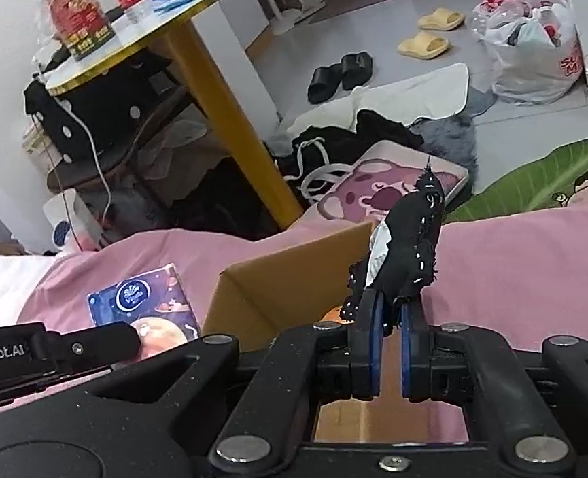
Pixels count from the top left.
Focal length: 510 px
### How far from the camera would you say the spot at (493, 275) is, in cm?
approximately 36.5 centimeters

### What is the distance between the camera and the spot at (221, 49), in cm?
approximately 153.9 centimeters

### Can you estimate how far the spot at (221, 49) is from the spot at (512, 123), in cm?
approximately 92.9 centimeters

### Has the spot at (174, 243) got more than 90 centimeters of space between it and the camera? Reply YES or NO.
NO

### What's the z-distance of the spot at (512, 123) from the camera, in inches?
approximately 45.2 inches

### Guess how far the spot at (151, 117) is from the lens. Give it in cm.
approximately 124.0 centimeters

